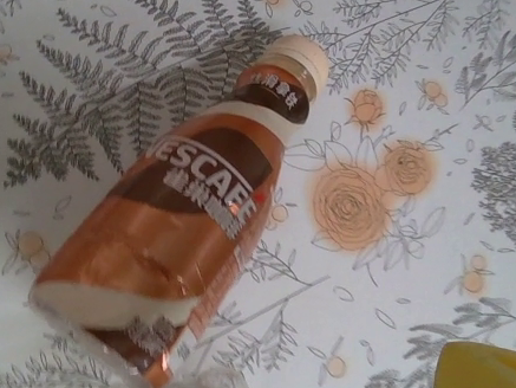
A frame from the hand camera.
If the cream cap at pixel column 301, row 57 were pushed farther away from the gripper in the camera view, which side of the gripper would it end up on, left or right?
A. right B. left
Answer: A. right
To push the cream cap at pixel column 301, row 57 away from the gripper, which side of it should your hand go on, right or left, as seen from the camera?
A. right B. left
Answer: B. left
